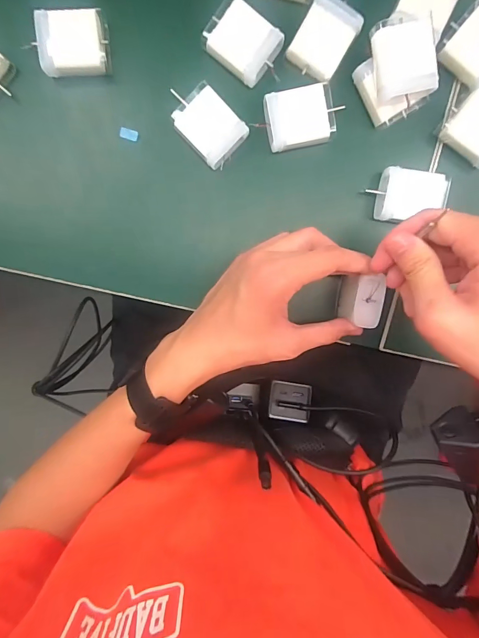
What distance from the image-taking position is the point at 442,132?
29.9cm

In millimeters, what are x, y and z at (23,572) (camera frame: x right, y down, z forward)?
(-167, 196, 268)

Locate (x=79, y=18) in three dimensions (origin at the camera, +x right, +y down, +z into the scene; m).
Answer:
(-0.120, -0.225, 0.268)

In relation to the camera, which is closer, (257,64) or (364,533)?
(257,64)

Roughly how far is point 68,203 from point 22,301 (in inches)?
39.06

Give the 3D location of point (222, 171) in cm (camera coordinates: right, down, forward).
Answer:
(-1.5, -12.4, 30.3)

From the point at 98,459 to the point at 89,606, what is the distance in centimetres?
10.3

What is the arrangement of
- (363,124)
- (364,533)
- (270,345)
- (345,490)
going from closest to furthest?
1. (270,345)
2. (363,124)
3. (364,533)
4. (345,490)

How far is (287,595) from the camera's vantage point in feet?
0.736

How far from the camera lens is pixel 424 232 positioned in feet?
0.760

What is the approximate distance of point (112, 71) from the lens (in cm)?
29.3

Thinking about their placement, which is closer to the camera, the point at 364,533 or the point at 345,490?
the point at 364,533

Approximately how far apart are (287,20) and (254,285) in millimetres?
209

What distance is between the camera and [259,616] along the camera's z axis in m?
0.210

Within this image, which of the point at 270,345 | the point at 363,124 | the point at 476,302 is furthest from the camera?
the point at 363,124

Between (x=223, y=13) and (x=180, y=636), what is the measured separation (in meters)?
0.419

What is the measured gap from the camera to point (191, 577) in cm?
23.3

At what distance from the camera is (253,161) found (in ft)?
0.997

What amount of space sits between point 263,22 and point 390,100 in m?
0.113

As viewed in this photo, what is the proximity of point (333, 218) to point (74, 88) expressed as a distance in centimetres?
24.2

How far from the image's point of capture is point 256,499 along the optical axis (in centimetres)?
31.5

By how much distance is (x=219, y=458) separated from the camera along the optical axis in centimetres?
36.6

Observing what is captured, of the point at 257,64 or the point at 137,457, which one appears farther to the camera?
the point at 137,457
